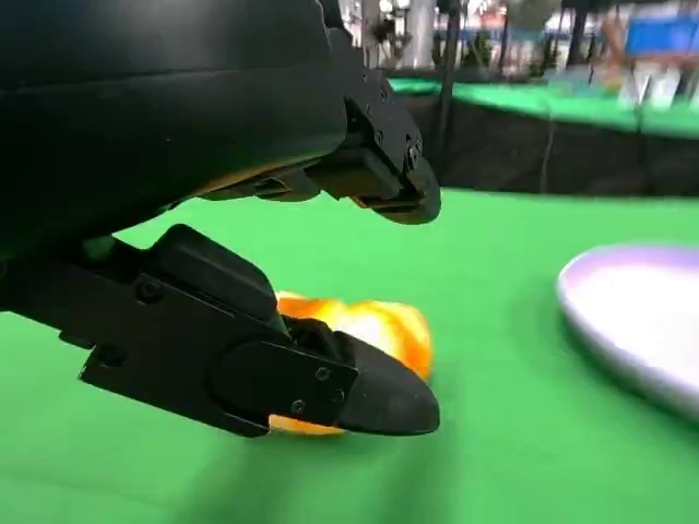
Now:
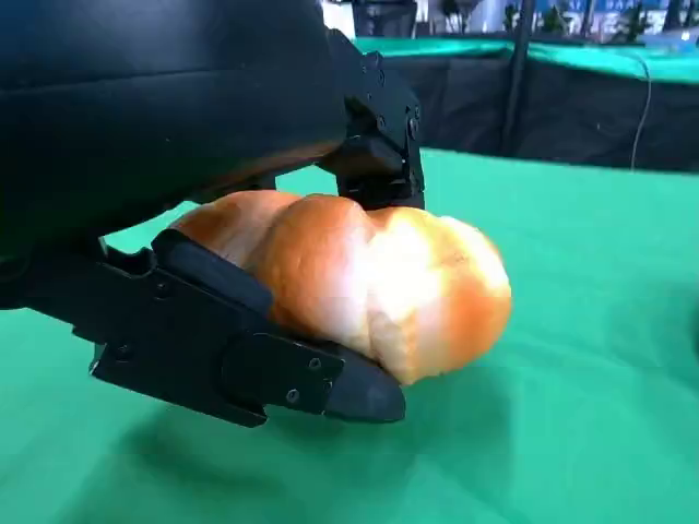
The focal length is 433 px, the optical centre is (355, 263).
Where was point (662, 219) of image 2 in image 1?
[550, 237]
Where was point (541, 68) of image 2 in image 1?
[464, 106]
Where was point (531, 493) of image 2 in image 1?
[454, 411]
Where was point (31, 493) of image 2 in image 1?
[135, 436]
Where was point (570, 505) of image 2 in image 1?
[476, 415]
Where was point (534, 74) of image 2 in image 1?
[458, 111]
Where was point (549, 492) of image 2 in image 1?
[464, 410]
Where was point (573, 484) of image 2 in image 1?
[478, 404]
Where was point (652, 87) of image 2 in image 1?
[553, 126]
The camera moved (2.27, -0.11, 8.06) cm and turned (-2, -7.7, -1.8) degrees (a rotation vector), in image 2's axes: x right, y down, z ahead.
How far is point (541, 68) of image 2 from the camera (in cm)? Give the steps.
In image 1: (464, 106)
Lens distortion: small
Without the rotation = (464, 106) rotated by (2, 7.7, 1.8) degrees = (536, 86)
Parallax in y = 86 − 68 = 18 px
Pixels from centre = 86 − 263 = -177 px
Depth = (focal length × move down − pixels from centre × move ahead) ÷ parallax = (433 × (-0.11) − (-177) × 8.06) ÷ 18 = (-47.63 − (-1426.62)) ÷ 18 = 1378.99 ÷ 18 = 76.6 cm
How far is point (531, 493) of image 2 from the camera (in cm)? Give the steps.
In image 1: (454, 411)
Lens distortion: small
Without the rotation = (454, 411) rotated by (2, 7.7, 1.8) degrees = (511, 404)
Parallax in y = 404 − 493 = -89 px
Pixels from centre = 404 − 263 = 141 px
Depth = (focal length × move down − pixels from centre × move ahead) ÷ parallax = (433 × (-0.11) − 141 × 8.06) ÷ (-89) = (-47.63 − 1136.46) ÷ (-89) = -1184.09 ÷ (-89) = 13.3 cm
